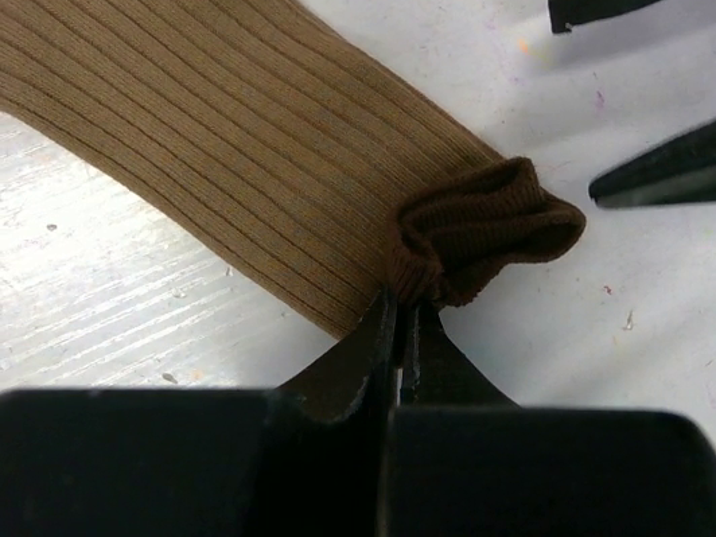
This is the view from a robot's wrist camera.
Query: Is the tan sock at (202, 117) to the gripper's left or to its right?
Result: Left.
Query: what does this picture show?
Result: a close-up of a black gripper at the bunched end of a brown ribbed cloth item on a pale surface.
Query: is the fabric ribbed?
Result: yes, it has ribbed lines running along it.
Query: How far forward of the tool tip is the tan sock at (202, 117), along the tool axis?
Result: 3.7 centimeters.
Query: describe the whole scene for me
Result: a brown ribbed piece of fabric, which looks like a sock, lies across a whitish, slightly marked surface. black gripper fingers at the bottom are at its bunched-up, darker end. more dark pointed pieces poke in from the right side.
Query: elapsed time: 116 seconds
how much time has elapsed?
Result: 116 seconds
